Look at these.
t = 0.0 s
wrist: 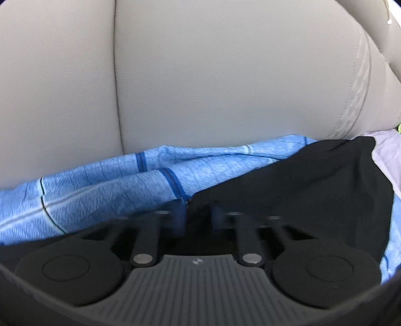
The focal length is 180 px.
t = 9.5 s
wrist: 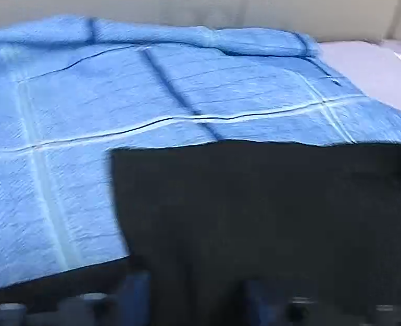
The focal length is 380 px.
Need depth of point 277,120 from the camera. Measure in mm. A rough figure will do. about 246 mm
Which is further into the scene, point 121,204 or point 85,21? point 85,21
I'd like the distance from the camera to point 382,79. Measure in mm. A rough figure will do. about 384 mm
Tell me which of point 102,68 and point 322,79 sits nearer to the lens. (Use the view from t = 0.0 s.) point 102,68
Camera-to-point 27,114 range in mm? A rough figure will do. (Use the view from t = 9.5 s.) about 221 mm
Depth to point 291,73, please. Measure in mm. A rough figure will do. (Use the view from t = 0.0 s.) about 157 mm
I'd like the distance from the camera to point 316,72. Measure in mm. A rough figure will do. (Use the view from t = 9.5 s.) about 330 mm
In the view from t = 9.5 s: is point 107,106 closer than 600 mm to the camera yes
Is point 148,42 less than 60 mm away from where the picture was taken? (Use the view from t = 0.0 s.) no
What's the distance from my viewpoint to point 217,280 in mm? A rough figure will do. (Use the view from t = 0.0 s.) about 46 mm
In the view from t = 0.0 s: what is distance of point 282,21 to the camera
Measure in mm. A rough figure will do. about 122 mm
